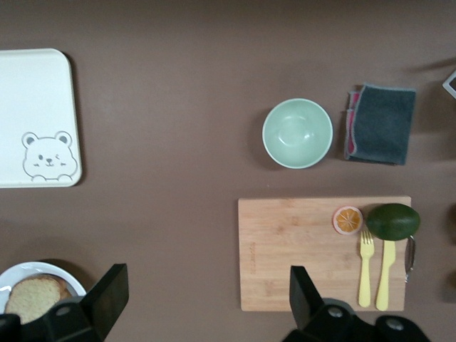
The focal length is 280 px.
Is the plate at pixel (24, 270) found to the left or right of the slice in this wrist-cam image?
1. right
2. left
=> 2. left
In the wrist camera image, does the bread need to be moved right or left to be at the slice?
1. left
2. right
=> 2. right
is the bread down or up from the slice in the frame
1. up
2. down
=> 2. down
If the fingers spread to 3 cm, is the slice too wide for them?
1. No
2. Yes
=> 2. Yes
